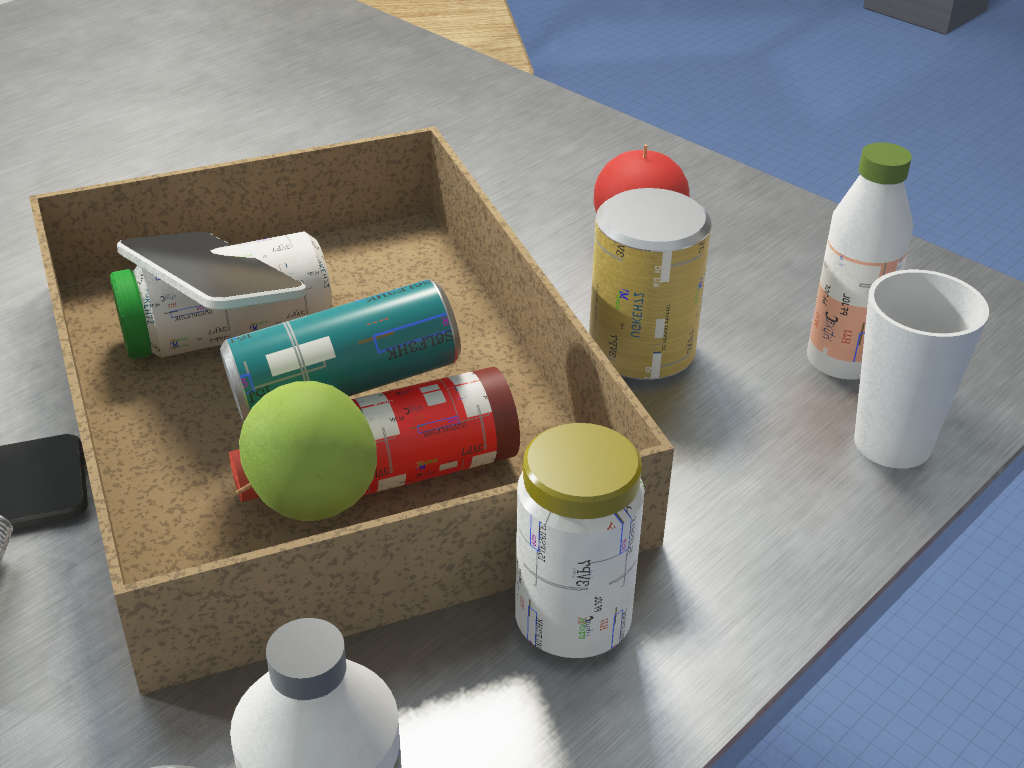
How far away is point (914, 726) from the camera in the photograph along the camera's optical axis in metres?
1.538

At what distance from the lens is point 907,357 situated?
76.1 centimetres

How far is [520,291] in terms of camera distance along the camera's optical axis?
2.920 feet

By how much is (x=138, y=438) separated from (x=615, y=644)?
0.335 m

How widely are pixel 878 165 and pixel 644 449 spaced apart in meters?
0.242

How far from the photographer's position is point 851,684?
1.585m

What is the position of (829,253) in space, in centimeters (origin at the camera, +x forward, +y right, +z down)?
(85.3, 20.5, -8.4)

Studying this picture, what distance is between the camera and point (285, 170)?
3.209 ft

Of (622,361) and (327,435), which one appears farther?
(622,361)

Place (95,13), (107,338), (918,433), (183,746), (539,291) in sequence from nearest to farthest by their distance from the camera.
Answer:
(183,746)
(918,433)
(539,291)
(107,338)
(95,13)

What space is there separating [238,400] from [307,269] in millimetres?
162

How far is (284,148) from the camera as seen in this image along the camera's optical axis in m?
1.134

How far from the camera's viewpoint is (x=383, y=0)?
203.7 centimetres

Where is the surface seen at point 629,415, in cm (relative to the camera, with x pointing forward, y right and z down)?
(75.6, 6.7, 1.8)

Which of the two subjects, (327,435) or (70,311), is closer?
(327,435)

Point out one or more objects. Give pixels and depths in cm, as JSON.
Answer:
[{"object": "bottle", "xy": [860, 257], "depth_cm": 83.2}, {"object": "can", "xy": [649, 281], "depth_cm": 83.2}]

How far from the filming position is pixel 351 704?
0.518 meters

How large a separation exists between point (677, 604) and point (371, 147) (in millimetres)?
446
